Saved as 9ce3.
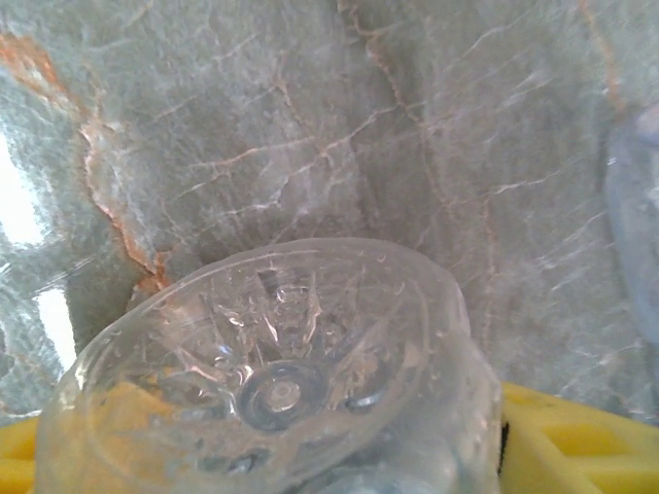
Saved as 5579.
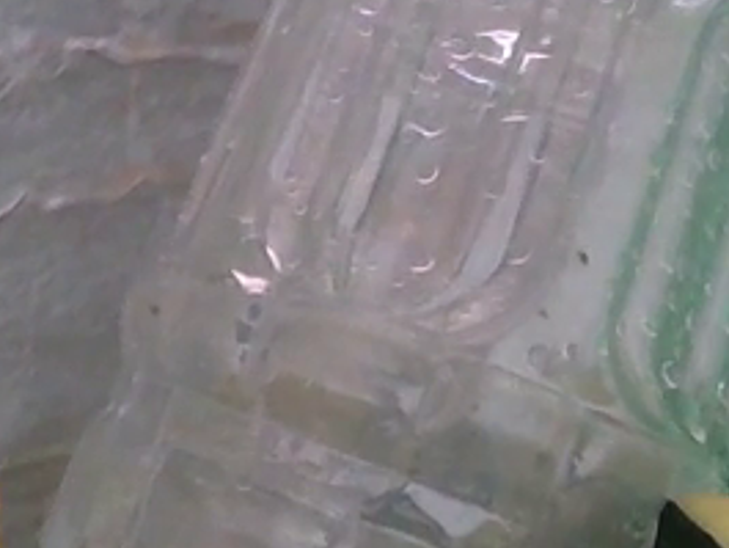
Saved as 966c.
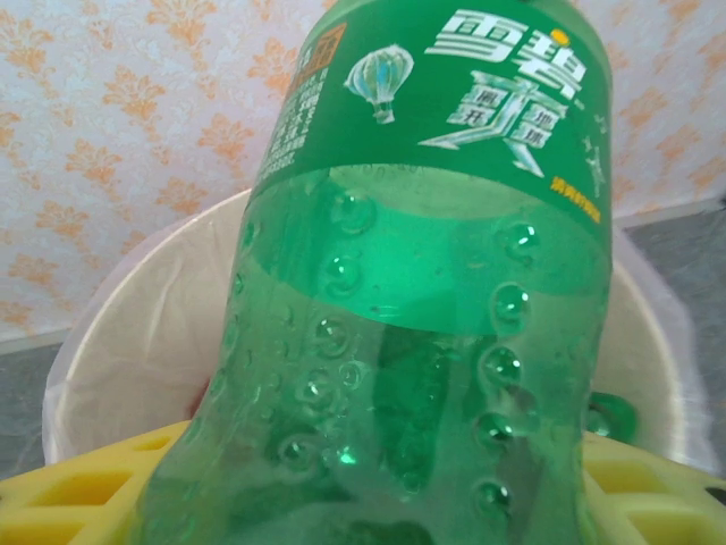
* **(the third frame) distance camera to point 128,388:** 22.9 cm
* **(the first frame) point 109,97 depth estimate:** 8.1 cm
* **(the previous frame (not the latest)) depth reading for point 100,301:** 13.9 cm
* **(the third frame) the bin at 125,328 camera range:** 23.3 cm
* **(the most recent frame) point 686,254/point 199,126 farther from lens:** Point 686,254
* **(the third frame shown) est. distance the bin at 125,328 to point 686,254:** 66.7 cm
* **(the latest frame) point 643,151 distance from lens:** 59.3 cm
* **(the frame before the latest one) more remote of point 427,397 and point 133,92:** Point 133,92
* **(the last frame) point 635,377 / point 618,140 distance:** 49.3 cm
